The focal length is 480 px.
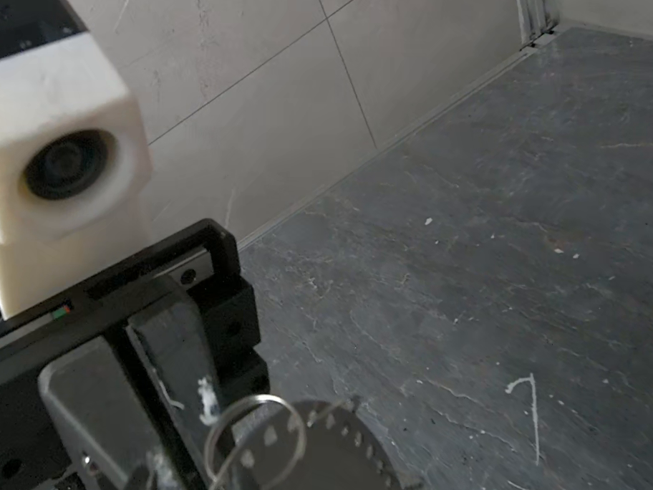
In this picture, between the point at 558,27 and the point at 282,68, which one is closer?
the point at 282,68

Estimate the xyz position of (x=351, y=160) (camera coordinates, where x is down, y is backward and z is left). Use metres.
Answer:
(-0.129, -0.817, -0.031)

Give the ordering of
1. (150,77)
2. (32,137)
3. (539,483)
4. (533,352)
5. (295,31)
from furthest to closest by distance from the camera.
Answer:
(295,31), (150,77), (533,352), (539,483), (32,137)

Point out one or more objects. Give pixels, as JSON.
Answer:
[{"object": "small silver ring", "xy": [251, 436]}, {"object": "keyring", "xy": [303, 442]}]

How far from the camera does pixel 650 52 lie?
0.670m

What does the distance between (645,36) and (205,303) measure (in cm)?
71.9

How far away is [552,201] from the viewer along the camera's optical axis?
0.576 metres

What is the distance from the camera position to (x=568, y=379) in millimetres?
455

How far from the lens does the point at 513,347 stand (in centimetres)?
48.5

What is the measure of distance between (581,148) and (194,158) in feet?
1.522

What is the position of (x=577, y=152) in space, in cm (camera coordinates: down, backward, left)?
(-9.5, -60.7, -25.3)

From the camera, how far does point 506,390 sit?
46.2 cm

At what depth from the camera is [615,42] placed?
70.3cm

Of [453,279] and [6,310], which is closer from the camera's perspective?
[6,310]

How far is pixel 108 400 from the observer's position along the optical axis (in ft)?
0.375

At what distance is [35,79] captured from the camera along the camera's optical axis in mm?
75

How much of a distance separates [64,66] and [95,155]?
0.022 meters

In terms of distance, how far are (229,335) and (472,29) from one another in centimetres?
74.8
